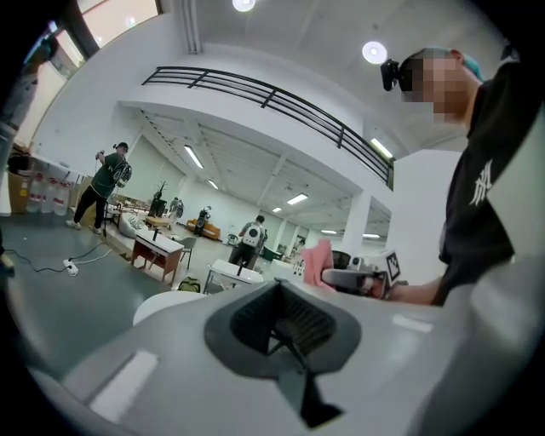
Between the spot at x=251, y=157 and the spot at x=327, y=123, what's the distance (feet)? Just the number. 6
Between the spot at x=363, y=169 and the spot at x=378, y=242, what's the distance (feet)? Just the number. 12
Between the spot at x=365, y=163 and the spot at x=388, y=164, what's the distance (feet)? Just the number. 3
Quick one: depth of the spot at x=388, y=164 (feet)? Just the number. 8
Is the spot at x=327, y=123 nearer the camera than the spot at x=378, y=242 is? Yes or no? Yes.
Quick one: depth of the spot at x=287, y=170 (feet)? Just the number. 10
